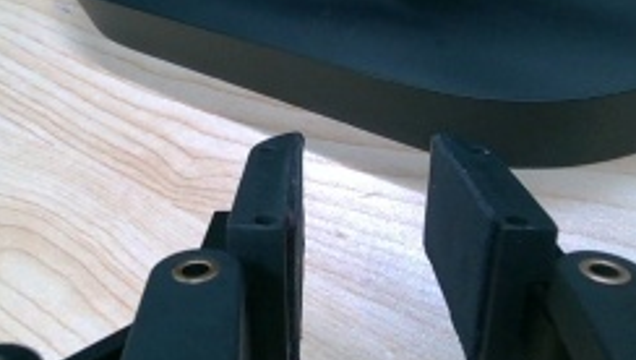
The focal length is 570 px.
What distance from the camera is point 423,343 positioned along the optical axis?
144mm

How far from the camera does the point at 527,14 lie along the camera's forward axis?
0.641 feet

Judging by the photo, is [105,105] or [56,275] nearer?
[56,275]

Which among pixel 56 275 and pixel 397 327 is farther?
pixel 56 275

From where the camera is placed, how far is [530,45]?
0.614 ft

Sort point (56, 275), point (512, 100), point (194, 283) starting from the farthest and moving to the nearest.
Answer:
point (56, 275), point (512, 100), point (194, 283)

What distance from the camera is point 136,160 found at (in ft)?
0.669

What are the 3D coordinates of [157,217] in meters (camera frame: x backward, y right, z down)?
(-0.187, -0.053, 0.012)

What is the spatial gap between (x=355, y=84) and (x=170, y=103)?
3.33 inches

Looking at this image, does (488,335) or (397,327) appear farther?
(397,327)

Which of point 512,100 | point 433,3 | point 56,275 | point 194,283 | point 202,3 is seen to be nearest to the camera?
point 194,283

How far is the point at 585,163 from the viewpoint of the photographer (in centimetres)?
15.9

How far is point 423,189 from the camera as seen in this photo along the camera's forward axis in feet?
0.558

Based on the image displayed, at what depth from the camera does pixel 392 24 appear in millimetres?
209

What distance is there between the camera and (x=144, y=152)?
0.673 ft

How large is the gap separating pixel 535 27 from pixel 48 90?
7.72 inches

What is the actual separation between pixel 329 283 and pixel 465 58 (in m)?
0.090

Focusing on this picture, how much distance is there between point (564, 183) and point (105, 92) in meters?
0.175

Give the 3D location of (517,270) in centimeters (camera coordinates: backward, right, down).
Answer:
(-7.5, 2.6, 1.2)

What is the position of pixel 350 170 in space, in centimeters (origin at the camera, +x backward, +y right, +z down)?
(-18.0, 1.0, -0.3)

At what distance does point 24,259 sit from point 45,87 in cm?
8.6

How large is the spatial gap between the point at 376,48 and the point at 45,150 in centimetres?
13.2

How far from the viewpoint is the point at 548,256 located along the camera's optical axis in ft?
0.244
